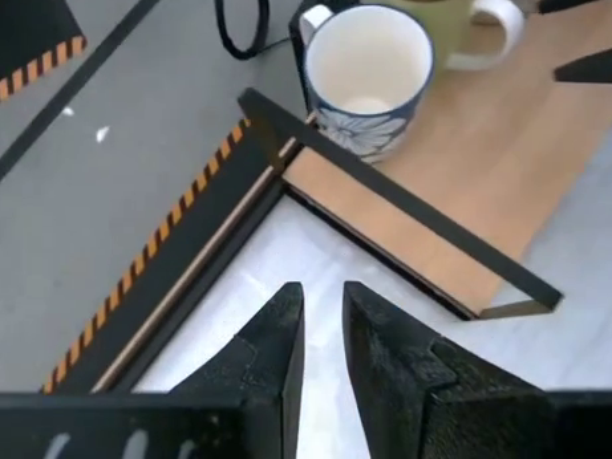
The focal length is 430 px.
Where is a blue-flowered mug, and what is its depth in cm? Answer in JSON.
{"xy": [371, 48], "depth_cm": 27.9}
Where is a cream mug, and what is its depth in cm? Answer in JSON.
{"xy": [444, 3], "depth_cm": 26.9}
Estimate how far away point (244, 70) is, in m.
1.45
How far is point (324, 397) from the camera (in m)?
0.37
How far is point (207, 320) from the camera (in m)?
0.40
